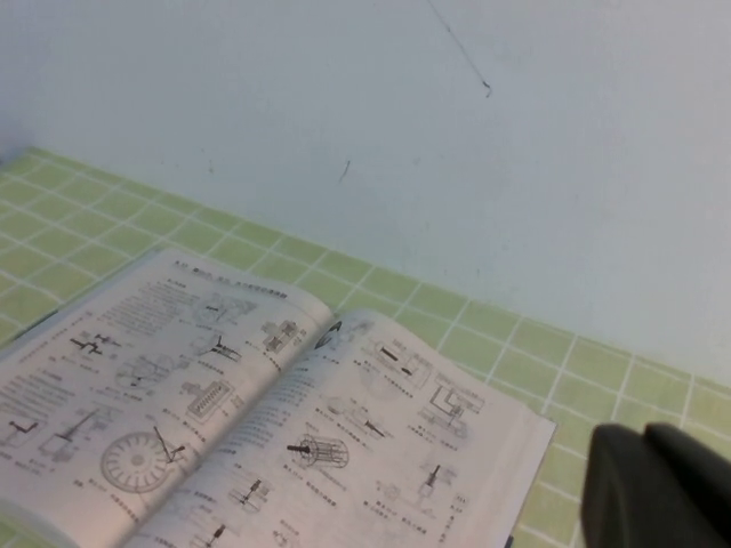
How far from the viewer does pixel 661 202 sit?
0.492 m

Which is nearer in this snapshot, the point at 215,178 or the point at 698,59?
the point at 698,59

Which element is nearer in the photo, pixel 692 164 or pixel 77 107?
pixel 692 164

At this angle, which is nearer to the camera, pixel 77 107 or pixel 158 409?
pixel 158 409

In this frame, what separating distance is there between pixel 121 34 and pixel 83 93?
9.4cm

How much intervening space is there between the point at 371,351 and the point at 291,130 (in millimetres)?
204

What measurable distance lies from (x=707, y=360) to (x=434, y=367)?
223 millimetres

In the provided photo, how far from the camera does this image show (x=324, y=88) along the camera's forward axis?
0.549 metres

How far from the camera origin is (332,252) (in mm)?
659

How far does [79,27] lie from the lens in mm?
618

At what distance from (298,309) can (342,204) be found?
0.117m

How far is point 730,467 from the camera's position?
100 mm

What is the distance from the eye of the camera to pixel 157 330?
20.70 inches

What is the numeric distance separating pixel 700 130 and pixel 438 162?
0.187 metres

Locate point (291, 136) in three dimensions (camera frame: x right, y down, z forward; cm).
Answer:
(-6.2, -13.1, 59.5)

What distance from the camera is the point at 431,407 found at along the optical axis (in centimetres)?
51.0

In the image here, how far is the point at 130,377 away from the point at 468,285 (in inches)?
11.69

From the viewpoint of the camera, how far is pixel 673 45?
0.421 metres

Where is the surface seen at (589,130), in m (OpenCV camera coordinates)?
(0.155, -0.109, 0.480)

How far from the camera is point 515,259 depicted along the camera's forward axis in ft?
1.901

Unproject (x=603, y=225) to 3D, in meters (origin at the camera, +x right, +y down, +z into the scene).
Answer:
(0.180, -0.048, 0.523)
